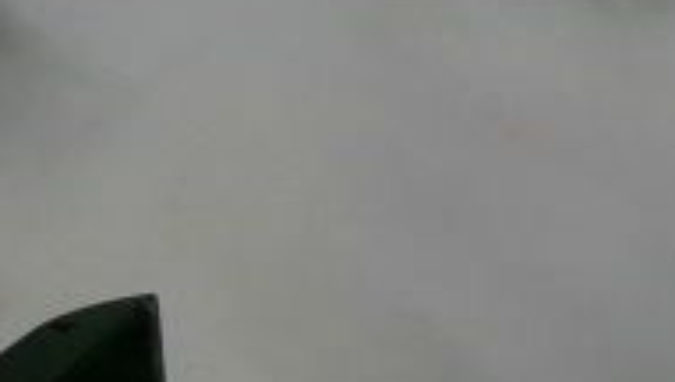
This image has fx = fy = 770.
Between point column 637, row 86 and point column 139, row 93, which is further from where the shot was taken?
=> Point column 139, row 93
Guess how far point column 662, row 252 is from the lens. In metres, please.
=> 0.211 m
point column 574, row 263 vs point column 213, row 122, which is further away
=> Point column 213, row 122
